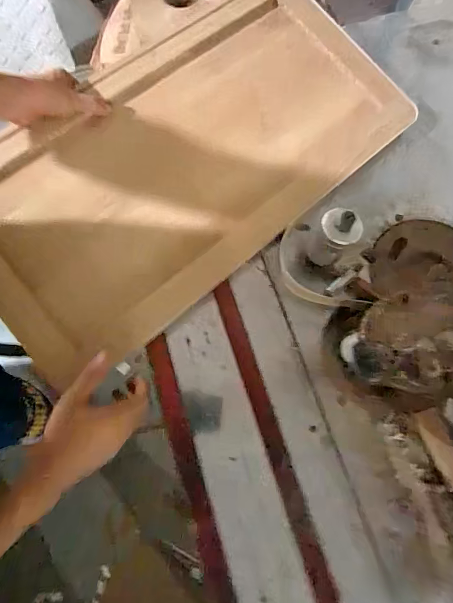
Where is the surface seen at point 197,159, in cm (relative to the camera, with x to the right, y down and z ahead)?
(-5.0, -24.2, 60.7)

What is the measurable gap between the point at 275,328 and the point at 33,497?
0.38 metres

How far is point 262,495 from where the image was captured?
0.53m

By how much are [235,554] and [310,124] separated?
2.151 feet

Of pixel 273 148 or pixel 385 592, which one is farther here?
pixel 273 148

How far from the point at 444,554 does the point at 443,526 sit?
28 millimetres

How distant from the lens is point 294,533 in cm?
50.0

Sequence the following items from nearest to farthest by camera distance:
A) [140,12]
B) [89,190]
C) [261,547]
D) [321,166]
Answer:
[261,547] < [89,190] < [321,166] < [140,12]

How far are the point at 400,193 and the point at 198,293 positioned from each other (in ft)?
1.29

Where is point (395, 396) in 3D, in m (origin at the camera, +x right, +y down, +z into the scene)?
(0.238, 0.131, 0.551)

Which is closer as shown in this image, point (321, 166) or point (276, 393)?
point (276, 393)

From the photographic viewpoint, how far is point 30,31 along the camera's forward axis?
139.3 centimetres

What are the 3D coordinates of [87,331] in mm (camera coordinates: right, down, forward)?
(-200, 40, 529)

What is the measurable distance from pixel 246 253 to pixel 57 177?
0.31m

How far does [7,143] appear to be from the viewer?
52.7 cm

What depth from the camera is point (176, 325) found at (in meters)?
0.57

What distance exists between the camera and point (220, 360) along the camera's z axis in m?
0.56

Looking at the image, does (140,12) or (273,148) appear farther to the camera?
(140,12)

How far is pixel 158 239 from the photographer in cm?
55.8

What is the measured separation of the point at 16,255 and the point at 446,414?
0.65 meters

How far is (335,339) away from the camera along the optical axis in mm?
572

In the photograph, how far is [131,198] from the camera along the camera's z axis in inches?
22.33

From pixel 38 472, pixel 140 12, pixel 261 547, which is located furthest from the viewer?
pixel 140 12
